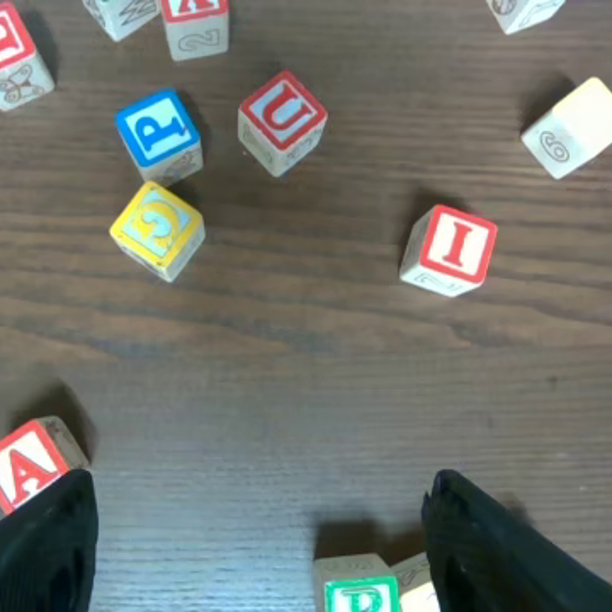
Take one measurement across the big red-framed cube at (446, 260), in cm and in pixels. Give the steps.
True size ≈ 3.7 cm
Opposite edges: (436, 291), (462, 213)
Size in the image = sqrt((462 - 436)^2 + (291 - 213)^2) = 82 px
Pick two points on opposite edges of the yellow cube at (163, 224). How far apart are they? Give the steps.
True size ≈ 3.2 cm
Opposite edges: (138, 259), (181, 201)
Size in the image = sqrt((181 - 138)^2 + (259 - 201)^2) = 72 px
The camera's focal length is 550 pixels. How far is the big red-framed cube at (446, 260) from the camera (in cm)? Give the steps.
Depth = focal length * true size / size in the image = 550 * 3.7 / 82 = 24.8 cm
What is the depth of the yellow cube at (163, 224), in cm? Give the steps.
Depth = focal length * true size / size in the image = 550 * 3.2 / 72 = 24.4 cm
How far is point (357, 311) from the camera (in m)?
0.269
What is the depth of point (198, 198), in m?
0.273
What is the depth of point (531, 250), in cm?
27.7
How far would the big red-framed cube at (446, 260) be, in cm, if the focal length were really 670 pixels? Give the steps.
Depth = focal length * true size / size in the image = 670 * 3.7 / 82 = 30.2 cm
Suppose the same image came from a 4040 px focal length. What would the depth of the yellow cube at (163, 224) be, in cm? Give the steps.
Depth = focal length * true size / size in the image = 4040 * 3.2 / 72 = 179.6 cm
